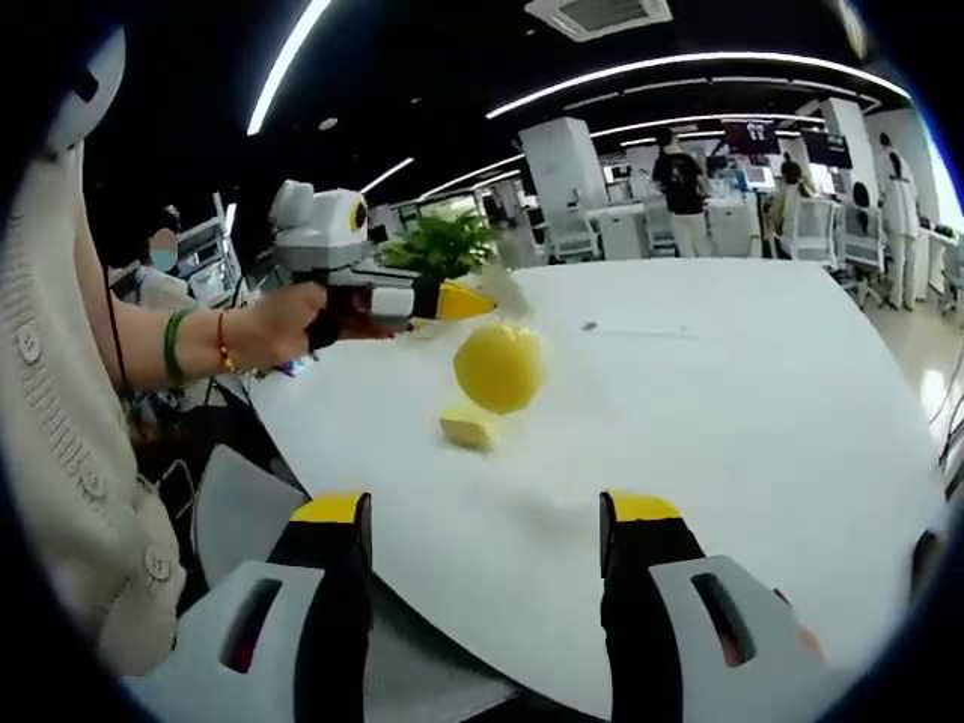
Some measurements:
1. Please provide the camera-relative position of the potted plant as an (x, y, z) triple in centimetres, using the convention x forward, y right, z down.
86.4, -11.6, -30.5
